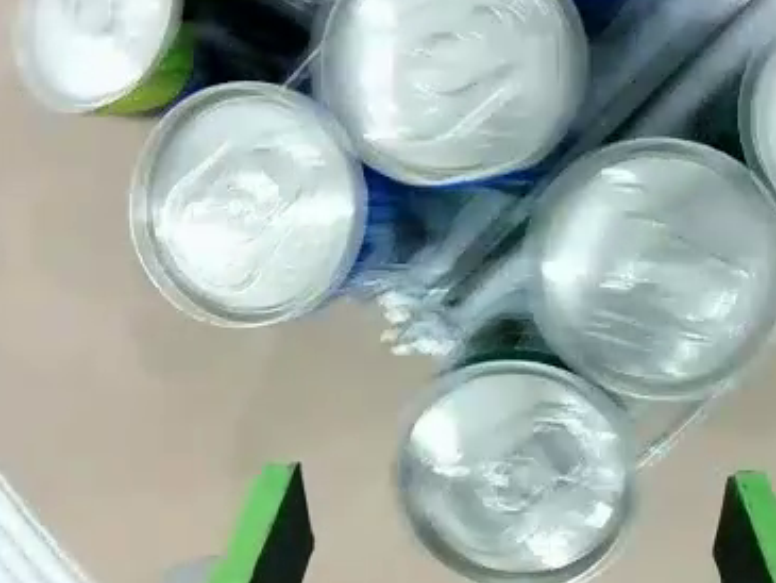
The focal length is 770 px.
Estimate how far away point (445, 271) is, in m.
0.290
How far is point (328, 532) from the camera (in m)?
0.311
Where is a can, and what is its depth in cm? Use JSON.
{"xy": [453, 60], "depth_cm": 14.9}
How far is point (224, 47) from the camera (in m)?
0.197
